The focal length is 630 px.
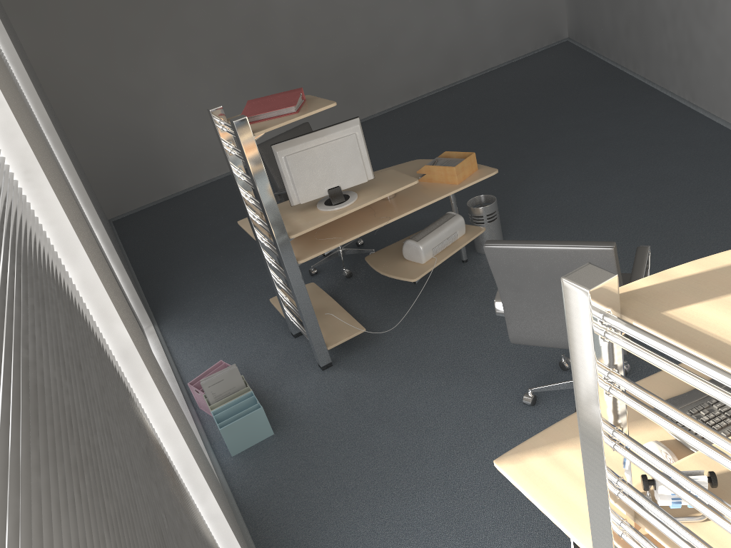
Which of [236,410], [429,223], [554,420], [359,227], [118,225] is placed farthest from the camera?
[118,225]

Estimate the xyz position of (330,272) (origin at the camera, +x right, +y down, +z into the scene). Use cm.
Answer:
(-27, -1, 488)

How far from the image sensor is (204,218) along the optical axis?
665cm

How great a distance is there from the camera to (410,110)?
326 inches

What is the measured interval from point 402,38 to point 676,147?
13.7 feet

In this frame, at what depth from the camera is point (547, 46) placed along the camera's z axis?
366 inches

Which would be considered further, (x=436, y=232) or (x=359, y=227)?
(x=436, y=232)

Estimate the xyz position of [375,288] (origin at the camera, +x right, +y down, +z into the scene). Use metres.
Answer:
(0.07, 0.10, 4.50)

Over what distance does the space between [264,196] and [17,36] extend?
4.47 meters

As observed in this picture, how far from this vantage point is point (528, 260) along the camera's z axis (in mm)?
2426

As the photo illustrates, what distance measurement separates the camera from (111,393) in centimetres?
139

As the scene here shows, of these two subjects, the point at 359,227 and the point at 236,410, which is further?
the point at 359,227

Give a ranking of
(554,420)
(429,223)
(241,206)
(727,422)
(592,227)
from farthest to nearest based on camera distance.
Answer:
(241,206)
(429,223)
(592,227)
(554,420)
(727,422)

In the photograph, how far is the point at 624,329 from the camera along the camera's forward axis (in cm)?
114

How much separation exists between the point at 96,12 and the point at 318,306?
14.9 ft

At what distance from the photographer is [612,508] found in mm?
1419

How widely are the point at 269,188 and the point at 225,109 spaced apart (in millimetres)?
4677

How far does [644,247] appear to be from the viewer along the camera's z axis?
2.64 m

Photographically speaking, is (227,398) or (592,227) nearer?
(227,398)

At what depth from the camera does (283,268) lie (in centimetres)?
376

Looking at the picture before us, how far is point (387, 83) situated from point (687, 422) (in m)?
7.79

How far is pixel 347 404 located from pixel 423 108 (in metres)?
5.55

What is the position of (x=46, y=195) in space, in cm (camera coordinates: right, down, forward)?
(-80, -20, 160)
